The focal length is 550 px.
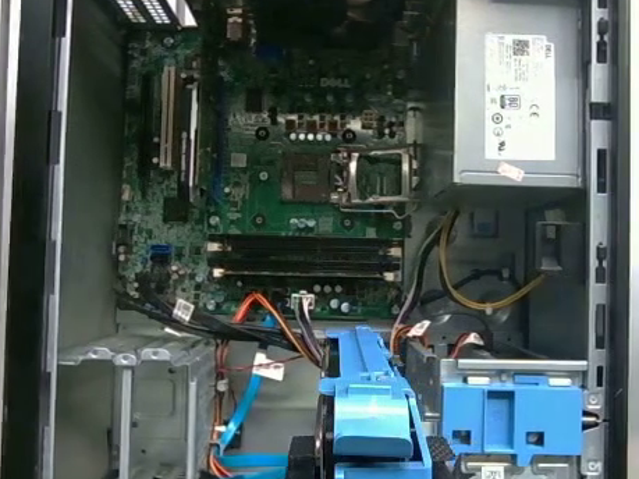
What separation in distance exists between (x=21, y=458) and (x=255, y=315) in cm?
18.7

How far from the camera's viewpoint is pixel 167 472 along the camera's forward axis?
453 mm

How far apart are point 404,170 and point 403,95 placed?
0.241ft

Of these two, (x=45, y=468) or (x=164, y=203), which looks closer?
(x=45, y=468)

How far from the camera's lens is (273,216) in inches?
18.62

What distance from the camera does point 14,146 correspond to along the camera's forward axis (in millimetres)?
319

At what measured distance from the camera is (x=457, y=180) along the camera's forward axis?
333 millimetres

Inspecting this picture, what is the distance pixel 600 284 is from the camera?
0.319 metres

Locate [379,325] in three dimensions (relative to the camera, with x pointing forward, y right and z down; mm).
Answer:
(467, 51, 73)

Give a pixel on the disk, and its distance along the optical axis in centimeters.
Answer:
(375, 418), 12.9 centimeters

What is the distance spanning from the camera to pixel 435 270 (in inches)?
18.60

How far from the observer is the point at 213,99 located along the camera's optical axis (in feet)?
1.444

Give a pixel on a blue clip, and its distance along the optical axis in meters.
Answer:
(513, 418), 0.314 meters

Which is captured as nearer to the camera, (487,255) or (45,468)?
(45,468)

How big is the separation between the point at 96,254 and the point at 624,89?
0.376 metres

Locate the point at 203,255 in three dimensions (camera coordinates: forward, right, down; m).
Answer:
(0.470, -0.098, 0.014)

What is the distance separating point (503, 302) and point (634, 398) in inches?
7.23

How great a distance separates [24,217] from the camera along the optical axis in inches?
12.50
